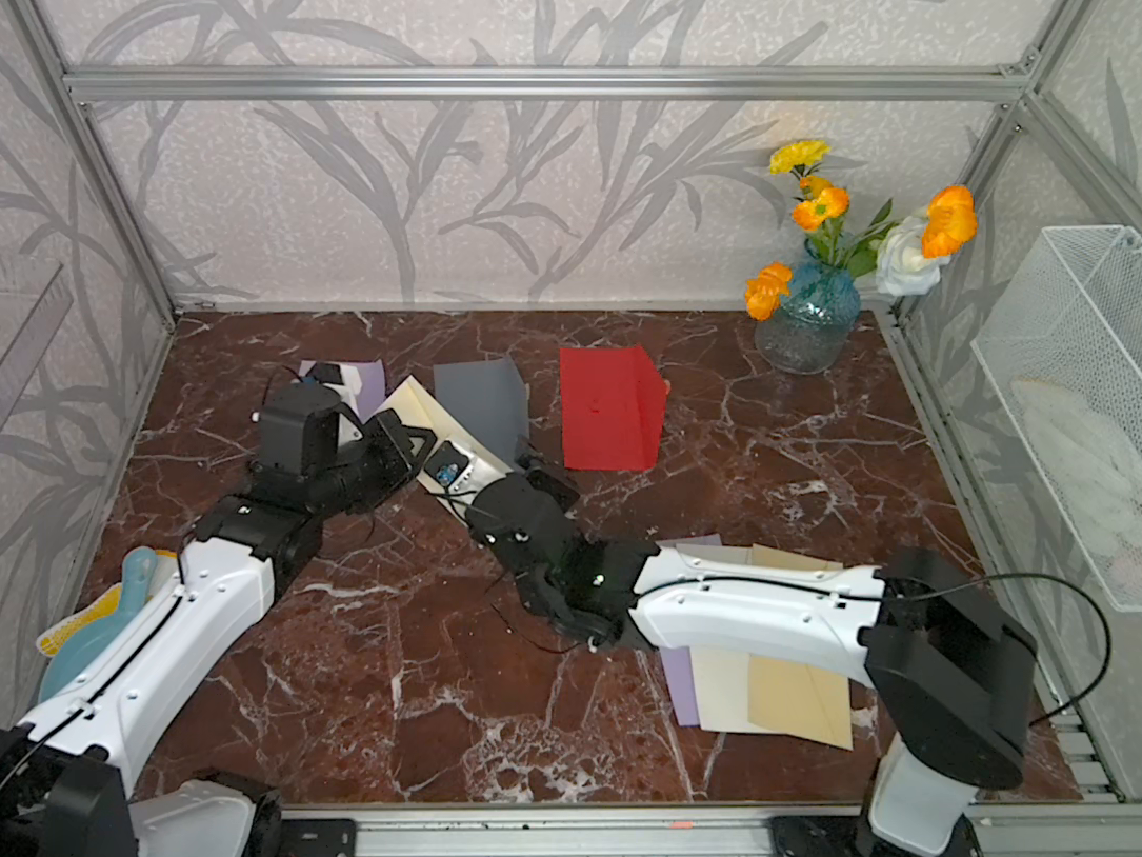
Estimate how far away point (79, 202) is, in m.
1.039
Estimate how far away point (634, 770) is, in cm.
80.9
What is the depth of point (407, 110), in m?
1.013
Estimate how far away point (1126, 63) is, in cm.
84.1
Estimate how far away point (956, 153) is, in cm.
106.4
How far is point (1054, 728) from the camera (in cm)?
84.9
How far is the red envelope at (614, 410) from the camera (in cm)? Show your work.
Physical span ≈ 14.7 cm
Endpoints: (561, 412), (666, 407)
Span in pixels = sqrt((666 - 561)^2 + (412 - 407)^2) = 105 px
Focal length ≈ 770 px
Depth = focal length * physical span / span in pixels = 770 * 14.7 / 105 = 107.8 cm
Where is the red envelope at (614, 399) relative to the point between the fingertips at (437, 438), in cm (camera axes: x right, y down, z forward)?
23.1, -3.2, 29.9
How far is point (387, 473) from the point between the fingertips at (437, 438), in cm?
10.3
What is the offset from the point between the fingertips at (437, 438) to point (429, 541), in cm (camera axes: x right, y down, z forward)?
-2.2, 14.2, 15.3
